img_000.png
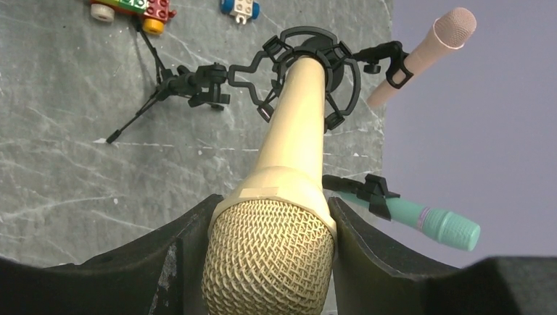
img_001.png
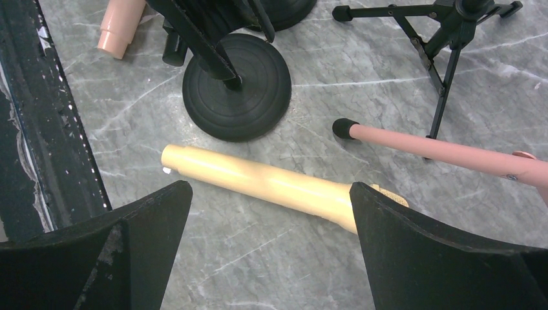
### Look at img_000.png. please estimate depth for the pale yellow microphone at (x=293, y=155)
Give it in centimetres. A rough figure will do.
~13 centimeters

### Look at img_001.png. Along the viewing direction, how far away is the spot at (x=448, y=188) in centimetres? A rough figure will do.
~27 centimeters

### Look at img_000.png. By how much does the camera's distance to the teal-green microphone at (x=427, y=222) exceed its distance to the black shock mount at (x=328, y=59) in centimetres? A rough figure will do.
~14 centimeters

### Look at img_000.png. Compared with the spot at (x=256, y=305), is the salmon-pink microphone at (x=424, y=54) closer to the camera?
no

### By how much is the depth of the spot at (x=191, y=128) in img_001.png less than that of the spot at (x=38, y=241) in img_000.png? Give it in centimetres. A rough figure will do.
11 centimeters

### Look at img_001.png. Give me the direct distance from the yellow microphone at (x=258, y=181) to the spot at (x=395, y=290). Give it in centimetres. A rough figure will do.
~18 centimeters

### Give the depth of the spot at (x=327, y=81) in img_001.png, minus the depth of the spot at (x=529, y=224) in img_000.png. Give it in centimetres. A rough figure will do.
-21 centimeters

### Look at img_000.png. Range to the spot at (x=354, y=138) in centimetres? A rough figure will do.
~70 centimeters

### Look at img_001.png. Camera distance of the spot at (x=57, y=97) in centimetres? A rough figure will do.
~32 centimeters

